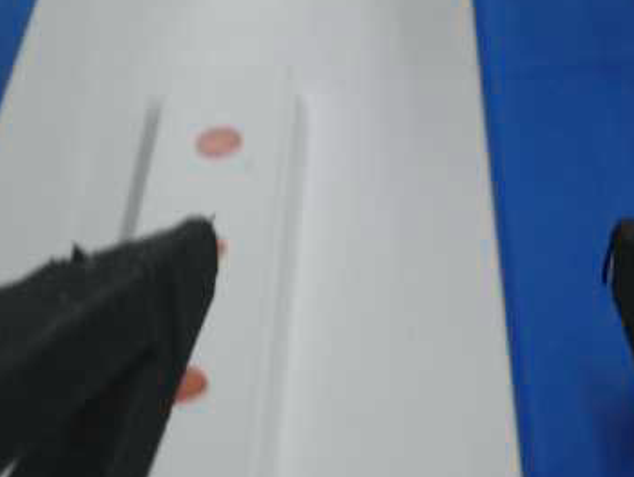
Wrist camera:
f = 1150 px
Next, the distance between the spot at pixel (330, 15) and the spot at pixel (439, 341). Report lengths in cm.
about 21.0 cm
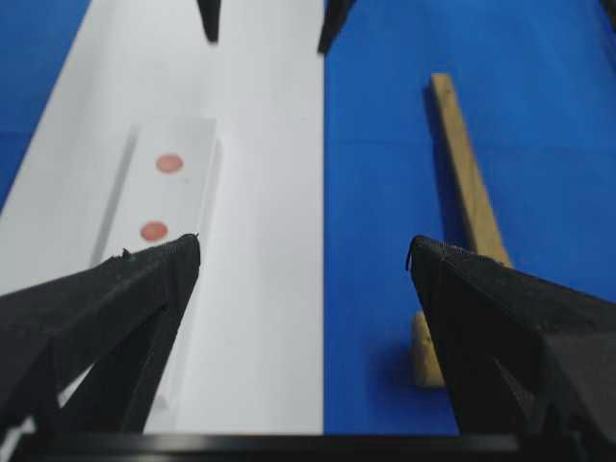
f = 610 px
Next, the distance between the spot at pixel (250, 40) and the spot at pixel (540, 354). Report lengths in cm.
about 51.9 cm
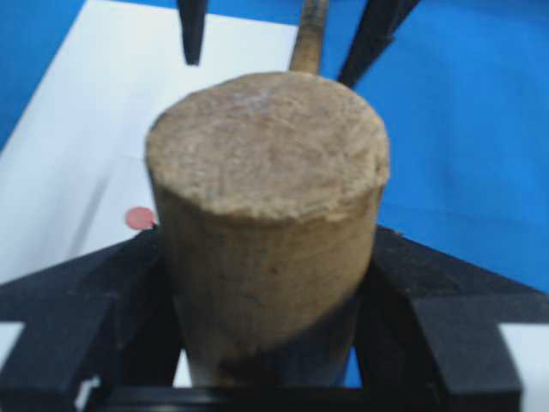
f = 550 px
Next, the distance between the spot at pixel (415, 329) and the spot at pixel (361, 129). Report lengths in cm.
about 3.4 cm
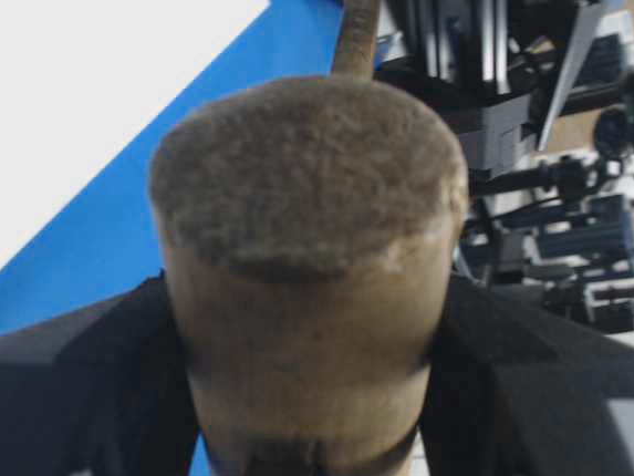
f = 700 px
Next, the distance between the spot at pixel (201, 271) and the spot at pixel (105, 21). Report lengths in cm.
about 35.8 cm
